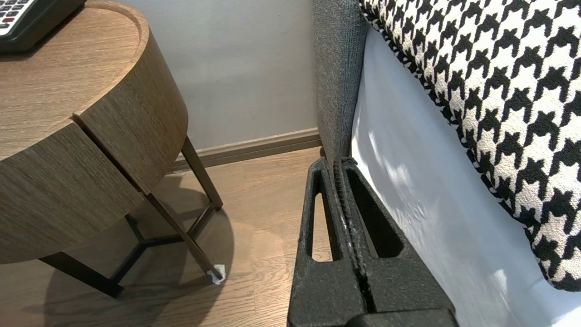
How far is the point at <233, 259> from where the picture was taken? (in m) 0.77 meters
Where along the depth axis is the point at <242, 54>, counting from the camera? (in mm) 654 millimeters
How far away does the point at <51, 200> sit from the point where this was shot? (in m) 0.31 meters
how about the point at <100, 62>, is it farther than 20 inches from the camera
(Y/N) N
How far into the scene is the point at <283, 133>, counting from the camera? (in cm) 85 centimeters
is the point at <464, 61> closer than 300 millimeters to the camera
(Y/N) Y
